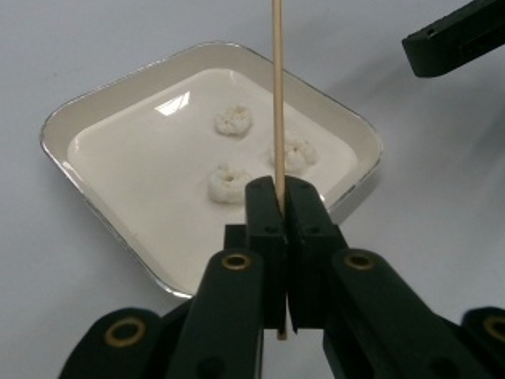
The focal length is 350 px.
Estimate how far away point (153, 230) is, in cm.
17.3
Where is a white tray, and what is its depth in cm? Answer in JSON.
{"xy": [134, 143], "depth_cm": 20.8}
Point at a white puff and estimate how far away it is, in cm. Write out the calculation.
Position in the image: (227, 180)
Edges: (222, 203), (232, 169)
Apparent size = sqrt((232 - 222)^2 + (203 - 169)^2) = 35 px
Actual size: about 1.9 cm
Distance = focal length * actual size / apparent size = 350 * 1.9 / 35 = 19.0 cm
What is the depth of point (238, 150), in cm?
21.0
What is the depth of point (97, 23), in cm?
29.2
